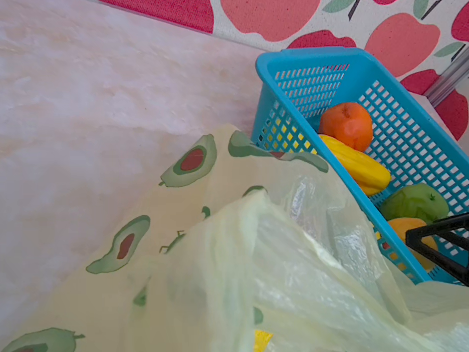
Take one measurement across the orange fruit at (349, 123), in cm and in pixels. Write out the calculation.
Actual size: about 6.6 cm
Opposite edges: (324, 111), (373, 134)
Size in pixels = sqrt((373 - 324)^2 + (134 - 111)^2) = 54 px
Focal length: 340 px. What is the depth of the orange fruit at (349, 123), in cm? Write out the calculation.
Depth = focal length * actual size / size in pixels = 340 * 6.6 / 54 = 41.6 cm
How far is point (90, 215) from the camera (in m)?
0.293
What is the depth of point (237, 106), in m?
0.474
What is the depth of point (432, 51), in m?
0.765
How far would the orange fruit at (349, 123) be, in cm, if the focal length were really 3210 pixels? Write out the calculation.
Depth = focal length * actual size / size in pixels = 3210 * 6.6 / 54 = 392.3 cm
